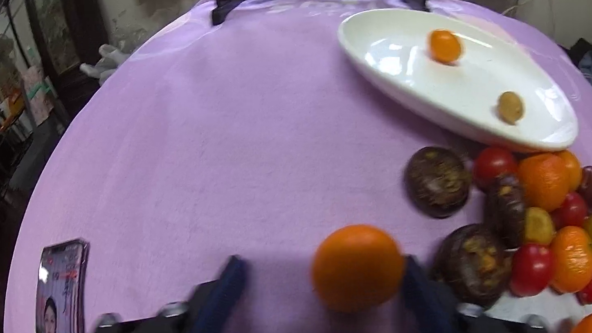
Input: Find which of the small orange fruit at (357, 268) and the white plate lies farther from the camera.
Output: the white plate
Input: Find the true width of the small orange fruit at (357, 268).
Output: 0.036 metres
